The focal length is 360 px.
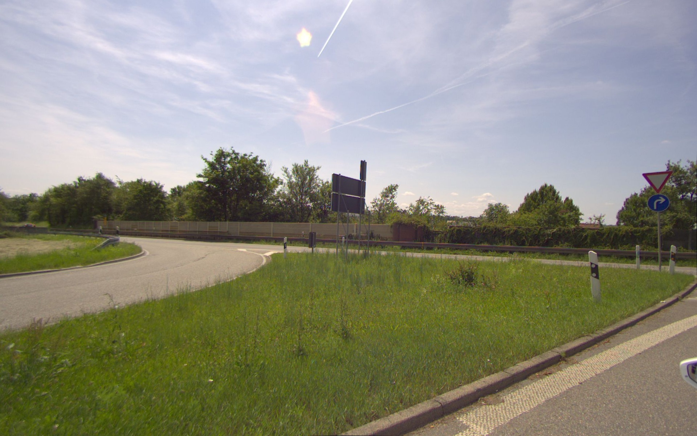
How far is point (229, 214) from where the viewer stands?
44.1 meters

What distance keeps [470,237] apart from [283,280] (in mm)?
21550

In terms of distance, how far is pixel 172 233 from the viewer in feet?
152

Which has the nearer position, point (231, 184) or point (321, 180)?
point (231, 184)

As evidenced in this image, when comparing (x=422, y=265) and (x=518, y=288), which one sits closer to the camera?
(x=518, y=288)

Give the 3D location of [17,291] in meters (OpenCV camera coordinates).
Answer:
(-7.06, 1.45, 7.56)

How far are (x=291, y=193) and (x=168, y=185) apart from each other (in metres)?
37.9

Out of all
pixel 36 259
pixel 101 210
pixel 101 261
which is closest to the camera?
pixel 36 259

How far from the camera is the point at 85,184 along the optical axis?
63.1 m

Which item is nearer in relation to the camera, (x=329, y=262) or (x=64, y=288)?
(x=64, y=288)

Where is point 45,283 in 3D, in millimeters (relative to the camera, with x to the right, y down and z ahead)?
(-7461, 1469, 8730)

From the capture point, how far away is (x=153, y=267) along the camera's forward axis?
1199 centimetres

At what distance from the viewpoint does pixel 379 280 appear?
8670mm

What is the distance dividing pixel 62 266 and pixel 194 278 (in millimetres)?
5254

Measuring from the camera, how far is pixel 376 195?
1465 inches

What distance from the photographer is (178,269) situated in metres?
11.9

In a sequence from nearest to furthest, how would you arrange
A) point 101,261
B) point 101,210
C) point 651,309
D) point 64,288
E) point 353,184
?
point 651,309 → point 64,288 → point 101,261 → point 353,184 → point 101,210

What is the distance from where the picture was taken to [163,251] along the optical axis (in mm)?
19014

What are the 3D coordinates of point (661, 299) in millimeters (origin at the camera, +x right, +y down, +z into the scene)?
(6109, 1483, 7046)

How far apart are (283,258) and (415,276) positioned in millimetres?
5427

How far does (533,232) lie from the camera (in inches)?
988

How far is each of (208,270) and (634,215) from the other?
3800 centimetres

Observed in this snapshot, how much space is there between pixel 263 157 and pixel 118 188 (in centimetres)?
3324
